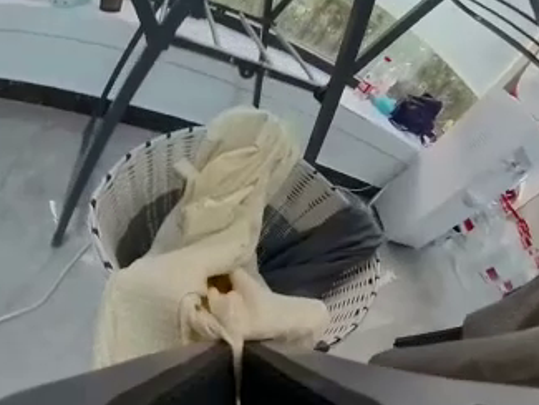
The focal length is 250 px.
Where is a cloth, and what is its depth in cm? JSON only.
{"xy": [305, 263], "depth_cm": 45.6}
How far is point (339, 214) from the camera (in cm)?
43.0
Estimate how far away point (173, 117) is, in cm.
89.4
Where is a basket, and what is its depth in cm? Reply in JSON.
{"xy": [136, 195], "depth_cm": 37.9}
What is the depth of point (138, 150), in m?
0.326
